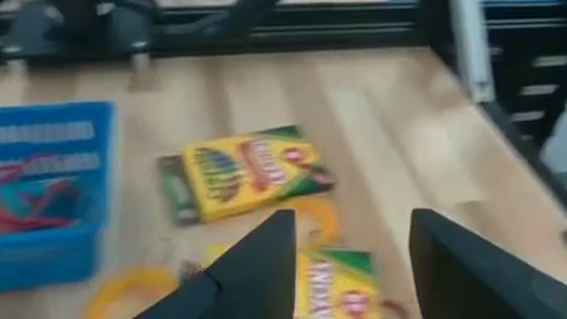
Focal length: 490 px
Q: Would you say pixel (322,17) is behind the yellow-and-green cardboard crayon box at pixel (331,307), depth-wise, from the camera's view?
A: yes
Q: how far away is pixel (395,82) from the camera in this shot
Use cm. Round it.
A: 48cm
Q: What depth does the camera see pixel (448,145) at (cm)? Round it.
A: 41cm
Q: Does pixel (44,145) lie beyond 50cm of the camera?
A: no
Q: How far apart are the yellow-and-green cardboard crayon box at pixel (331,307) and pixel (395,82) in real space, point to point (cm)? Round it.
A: 28cm
